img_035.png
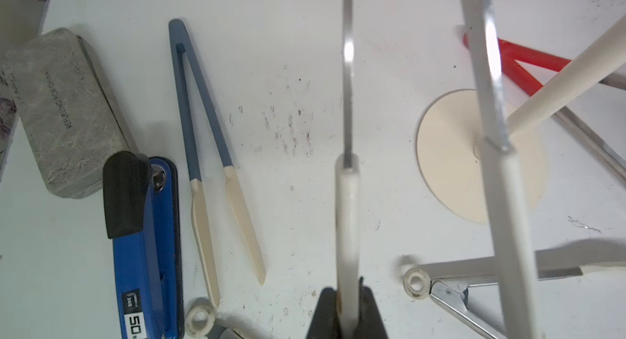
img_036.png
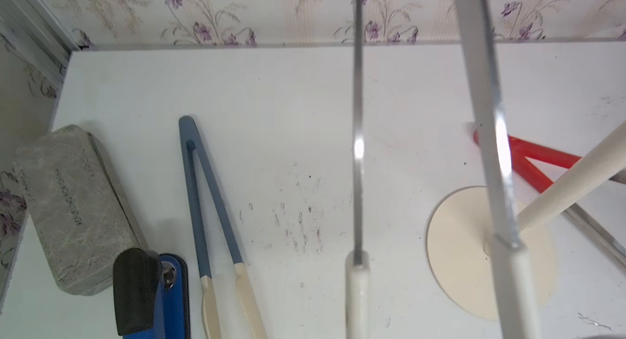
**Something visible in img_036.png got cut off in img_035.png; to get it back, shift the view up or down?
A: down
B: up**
B

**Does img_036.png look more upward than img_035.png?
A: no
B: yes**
B

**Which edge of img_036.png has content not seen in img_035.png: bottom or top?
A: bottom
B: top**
B

